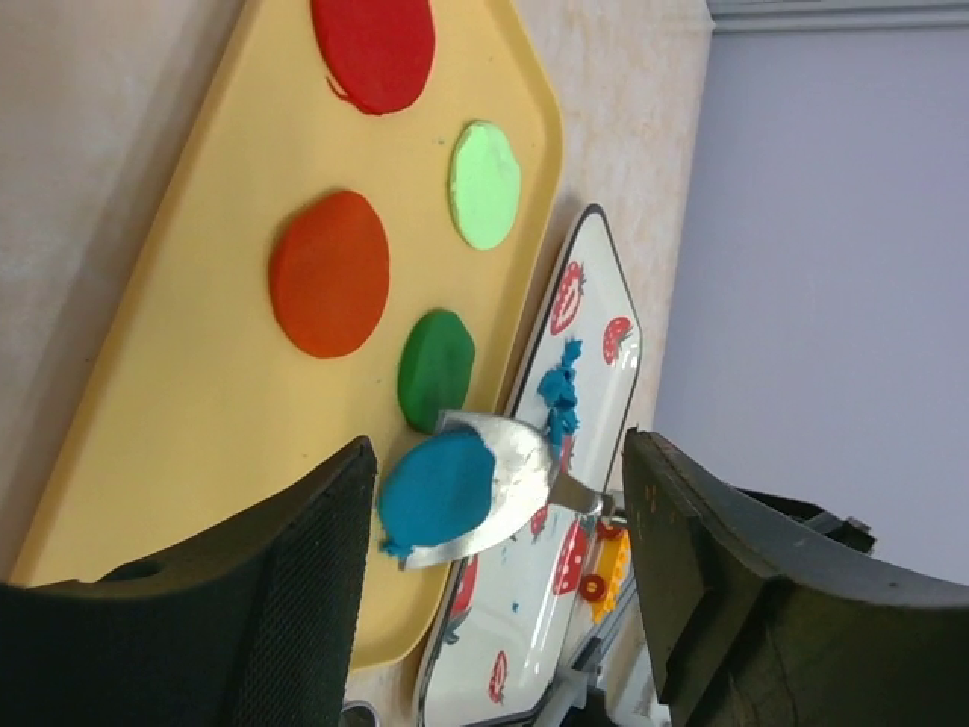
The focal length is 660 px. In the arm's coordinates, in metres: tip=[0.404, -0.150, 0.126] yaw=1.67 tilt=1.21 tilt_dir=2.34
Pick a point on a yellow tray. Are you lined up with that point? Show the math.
Yellow tray: pixel (218, 412)
Going straight down, the gripper lands at: (193, 391)
Error right in the picture ≈ 0.009 m
Error up in the picture ≈ -0.010 m
Picture right, in the arm's axes = (cos(yaw), sin(yaw)) = (cos(1.67), sin(1.67)) = (-0.099, 0.995)
Picture up, in the arm's axes = (-sin(yaw), cos(yaw)) = (-0.995, -0.099)
Move = error right · picture right + error up · picture up = 0.009 · (-0.099, 0.995) + (-0.010) · (-0.995, -0.099) = (0.009, 0.010) m
New position = tip + move = (0.404, -0.150) + (0.009, 0.010) = (0.413, -0.140) m
Length of the move = √(0.009² + 0.010²) = 0.013 m
Lined up (within 0.02 m)? 0.013 < 0.02, so yes
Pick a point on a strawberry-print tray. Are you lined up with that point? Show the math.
Strawberry-print tray: pixel (486, 673)
Going straight down, the gripper lands at: (193, 391)
Error right in the picture ≈ 0.217 m
Error up in the picture ≈ -0.266 m
Picture right, in the arm's axes = (cos(yaw), sin(yaw)) = (cos(1.67), sin(1.67)) = (-0.099, 0.995)
Picture up, in the arm's axes = (-sin(yaw), cos(yaw)) = (-0.995, -0.099)
Move = error right · picture right + error up · picture up = 0.217 · (-0.099, 0.995) + (-0.266) · (-0.995, -0.099) = (0.243, 0.242) m
New position = tip + move = (0.404, -0.150) + (0.243, 0.242) = (0.647, 0.092) m
Length of the move = √(0.243² + 0.242²) = 0.343 m
Lined up (within 0.02 m)? 0.343 ≥ 0.02, so no
